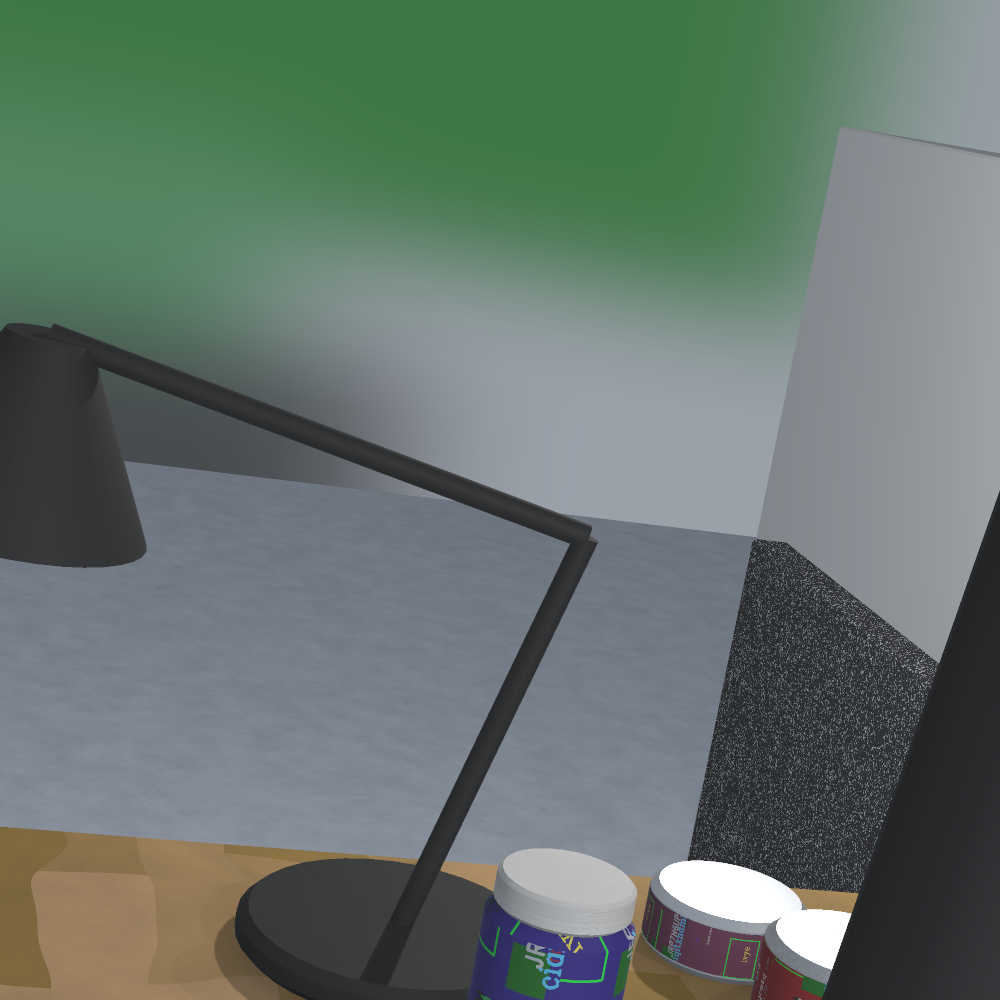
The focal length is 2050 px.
quick q: the jar located at (555, 929) under 10 inches from the cam? (Y/N) Answer: N.
Which is further into the scene, the surface at (830, 869) or the can located at (713, 918)? Answer: The surface at (830, 869).
How much farther than the surface at (985, 911) is the surface at (675, 927) from the camera? Report lengths in inches. Answer: Around 26.7 inches.
In this picture, how far from the camera is the surface at (677, 888)? Report lengths in inches. Answer: Around 42.7 inches.
Taking depth into account, what's the distance between the surface at (830, 869) and the surface at (885, 145)? Report lengths in inches. Answer: Around 50.6 inches.
